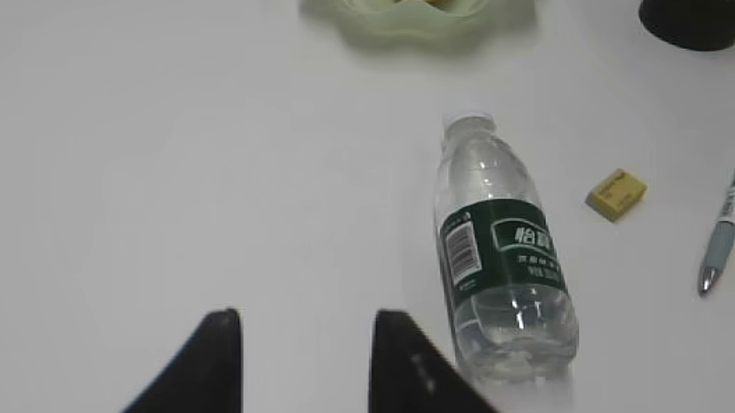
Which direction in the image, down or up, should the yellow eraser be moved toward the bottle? down
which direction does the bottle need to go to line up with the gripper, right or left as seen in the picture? left
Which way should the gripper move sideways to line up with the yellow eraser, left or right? right
